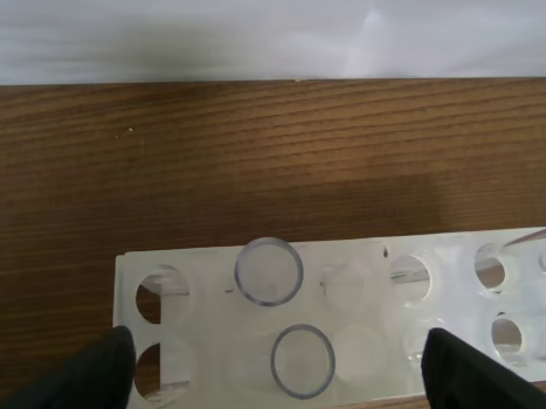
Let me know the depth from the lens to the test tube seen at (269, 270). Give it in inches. About 5.2 in.
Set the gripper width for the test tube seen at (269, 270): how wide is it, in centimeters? About 2.4 cm.
